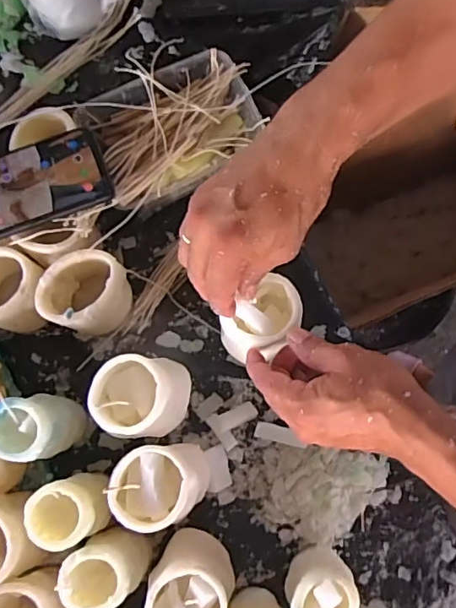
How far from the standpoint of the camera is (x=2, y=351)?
534 mm

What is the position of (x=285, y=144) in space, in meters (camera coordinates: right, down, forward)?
(0.037, -0.102, 0.337)

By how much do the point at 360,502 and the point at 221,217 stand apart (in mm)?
312

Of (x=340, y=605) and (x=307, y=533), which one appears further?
(x=307, y=533)

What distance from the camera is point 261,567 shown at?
19.48 inches

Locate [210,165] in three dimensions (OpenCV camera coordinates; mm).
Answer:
(-16, -132, 503)

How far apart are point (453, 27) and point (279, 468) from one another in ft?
1.281

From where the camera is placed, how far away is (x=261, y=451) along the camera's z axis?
1.698ft

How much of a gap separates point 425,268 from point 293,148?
0.595 meters

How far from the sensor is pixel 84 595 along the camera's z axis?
40.2 cm

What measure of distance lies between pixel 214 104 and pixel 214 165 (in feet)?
0.221

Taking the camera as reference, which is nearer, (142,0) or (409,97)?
(409,97)

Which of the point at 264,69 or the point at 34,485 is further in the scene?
the point at 264,69

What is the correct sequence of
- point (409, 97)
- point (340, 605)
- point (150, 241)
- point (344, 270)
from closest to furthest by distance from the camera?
point (409, 97) → point (340, 605) → point (150, 241) → point (344, 270)

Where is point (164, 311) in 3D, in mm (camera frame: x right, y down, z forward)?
(-65, 8, 548)

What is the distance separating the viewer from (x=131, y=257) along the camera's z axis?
55.9cm

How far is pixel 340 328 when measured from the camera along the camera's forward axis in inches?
21.19

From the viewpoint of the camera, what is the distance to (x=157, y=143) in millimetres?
512

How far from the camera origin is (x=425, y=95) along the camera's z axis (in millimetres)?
345

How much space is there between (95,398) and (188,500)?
0.365 feet

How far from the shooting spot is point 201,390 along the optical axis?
532 millimetres

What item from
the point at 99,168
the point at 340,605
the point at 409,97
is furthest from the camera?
the point at 99,168

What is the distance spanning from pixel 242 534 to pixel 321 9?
0.542 m
